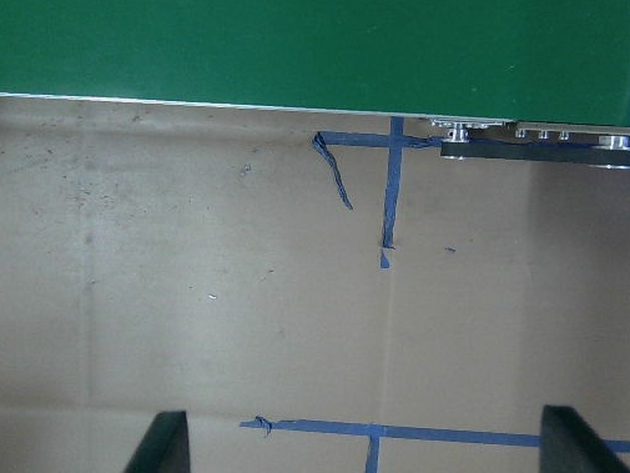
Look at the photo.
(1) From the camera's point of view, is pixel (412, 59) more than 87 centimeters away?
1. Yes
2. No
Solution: 2
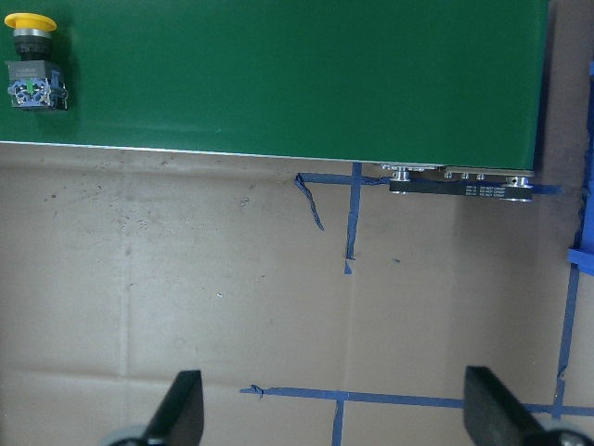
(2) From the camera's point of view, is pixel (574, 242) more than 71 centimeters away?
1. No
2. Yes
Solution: 1
